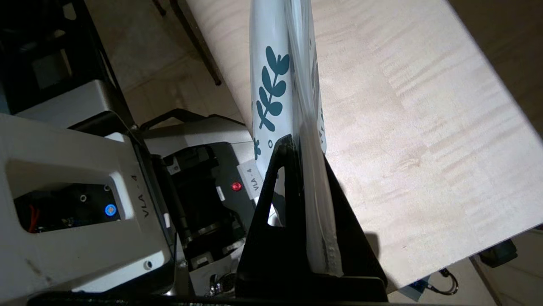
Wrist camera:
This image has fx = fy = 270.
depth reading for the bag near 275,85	13 centimeters
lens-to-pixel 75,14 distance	44 centimeters
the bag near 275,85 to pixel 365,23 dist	17 centimeters
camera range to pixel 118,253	28 centimeters
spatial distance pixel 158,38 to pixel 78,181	109 centimeters
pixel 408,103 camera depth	24 centimeters
